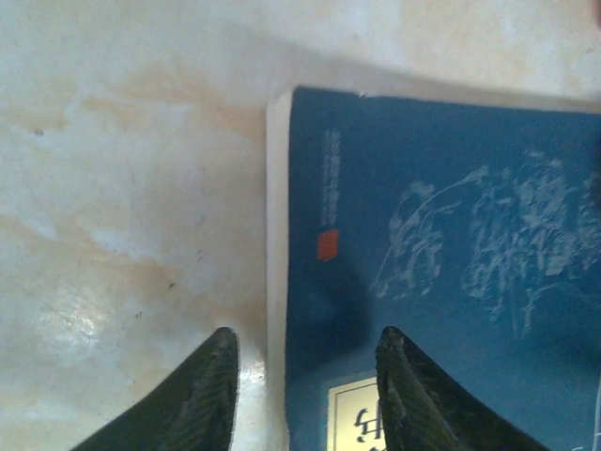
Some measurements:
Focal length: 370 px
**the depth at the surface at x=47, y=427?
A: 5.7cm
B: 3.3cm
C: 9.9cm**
C

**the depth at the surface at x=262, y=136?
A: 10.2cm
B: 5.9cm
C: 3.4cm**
A

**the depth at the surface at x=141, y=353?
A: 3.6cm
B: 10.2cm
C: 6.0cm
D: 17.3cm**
B

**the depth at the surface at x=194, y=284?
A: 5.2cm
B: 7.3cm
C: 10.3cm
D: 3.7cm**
C

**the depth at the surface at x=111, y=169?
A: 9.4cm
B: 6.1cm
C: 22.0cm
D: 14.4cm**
A

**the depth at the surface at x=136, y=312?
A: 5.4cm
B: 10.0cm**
B

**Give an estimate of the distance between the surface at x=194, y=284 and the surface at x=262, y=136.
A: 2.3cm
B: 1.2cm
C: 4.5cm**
C

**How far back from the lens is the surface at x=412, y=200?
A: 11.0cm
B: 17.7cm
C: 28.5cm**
A

